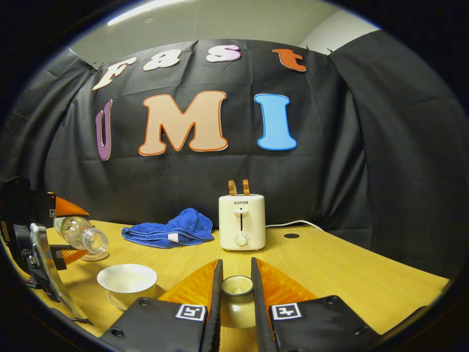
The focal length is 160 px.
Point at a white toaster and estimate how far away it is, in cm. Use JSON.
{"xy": [241, 209], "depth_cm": 44.1}
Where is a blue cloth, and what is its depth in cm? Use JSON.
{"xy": [187, 230], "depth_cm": 54.3}
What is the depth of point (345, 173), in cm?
61.1
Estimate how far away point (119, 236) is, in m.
0.50
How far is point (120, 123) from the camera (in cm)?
60.0
